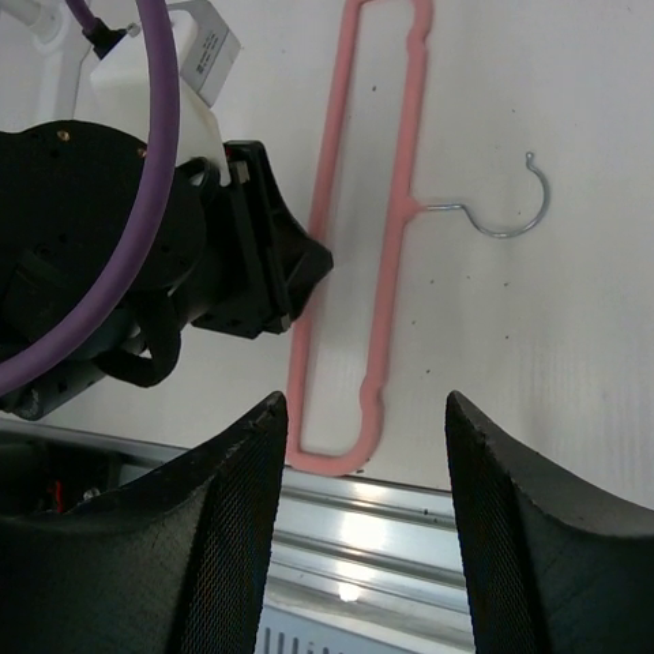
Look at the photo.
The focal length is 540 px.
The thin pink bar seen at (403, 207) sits 22.2 cm from the gripper's fingertips.
